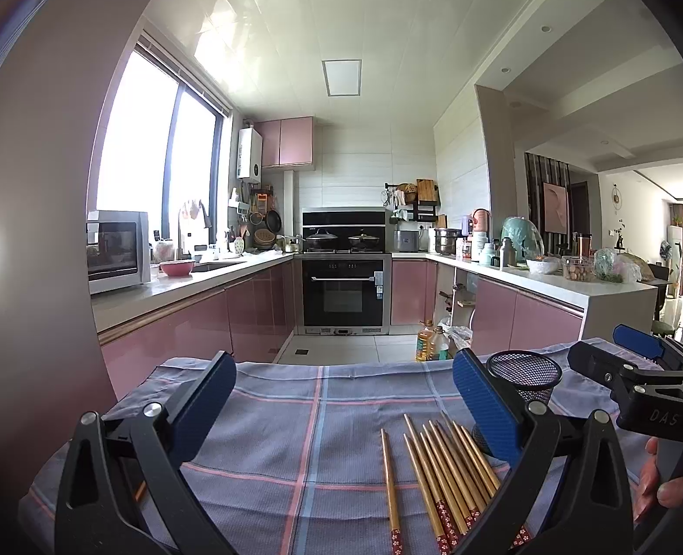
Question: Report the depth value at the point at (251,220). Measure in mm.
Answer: 2665

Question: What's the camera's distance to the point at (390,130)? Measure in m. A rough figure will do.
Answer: 2.73

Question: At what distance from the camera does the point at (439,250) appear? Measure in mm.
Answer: 2196

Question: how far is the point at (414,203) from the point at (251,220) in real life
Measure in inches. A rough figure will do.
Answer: 69

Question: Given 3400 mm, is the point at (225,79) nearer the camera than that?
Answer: yes

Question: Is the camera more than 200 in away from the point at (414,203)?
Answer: no

